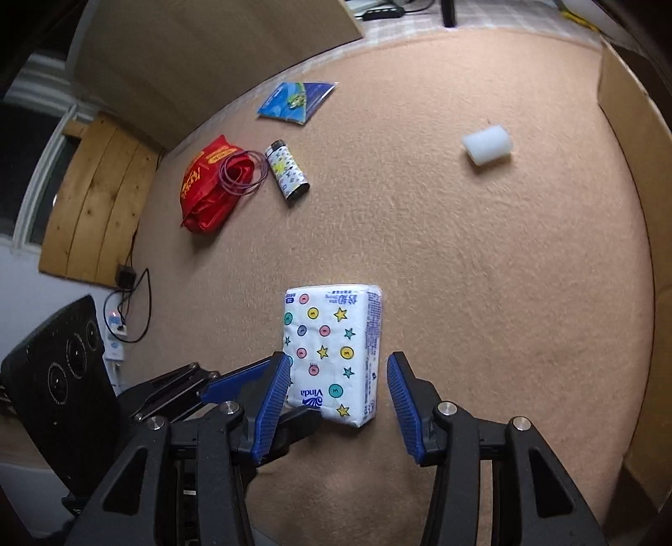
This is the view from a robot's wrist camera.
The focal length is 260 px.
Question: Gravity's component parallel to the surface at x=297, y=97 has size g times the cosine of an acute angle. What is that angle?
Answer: 89°

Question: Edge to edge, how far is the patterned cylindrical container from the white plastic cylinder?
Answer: 11.8 centimeters

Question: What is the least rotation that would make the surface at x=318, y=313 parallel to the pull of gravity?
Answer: 88°

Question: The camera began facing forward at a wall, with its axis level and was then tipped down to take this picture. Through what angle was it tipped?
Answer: 56°

